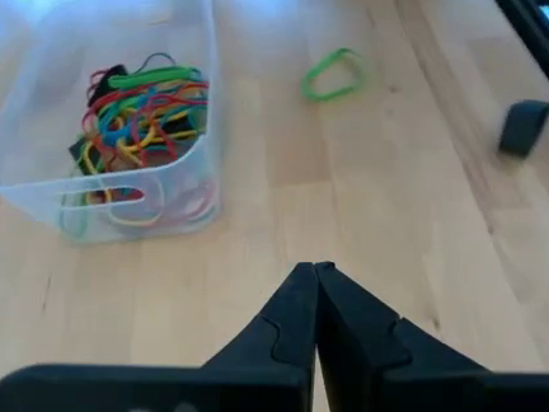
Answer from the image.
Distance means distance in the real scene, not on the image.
Say how far point (46, 244) is from point (320, 22). 0.327 m
Where along the depth axis is point (46, 244), counting from the camera? 0.300 m
For this image, determine the depth of point (27, 354). 0.255 m
So is point (125, 125) further from the camera than 0.6 m, would you say? No
